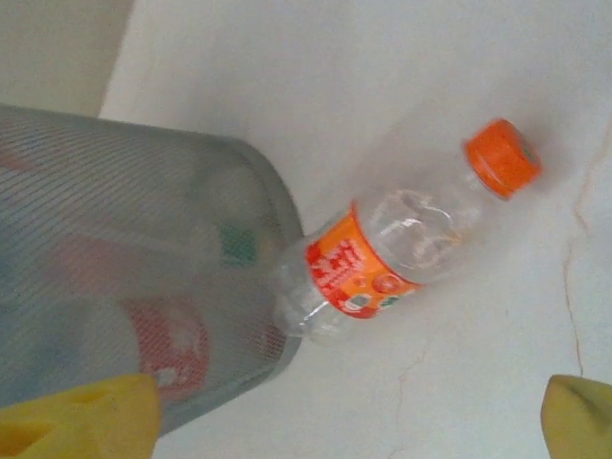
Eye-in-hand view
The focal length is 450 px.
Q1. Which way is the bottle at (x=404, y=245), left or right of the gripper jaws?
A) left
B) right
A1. B

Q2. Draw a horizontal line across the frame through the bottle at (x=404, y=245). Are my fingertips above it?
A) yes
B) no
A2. B

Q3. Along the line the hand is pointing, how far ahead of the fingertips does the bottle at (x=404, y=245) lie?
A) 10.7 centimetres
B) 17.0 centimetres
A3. A

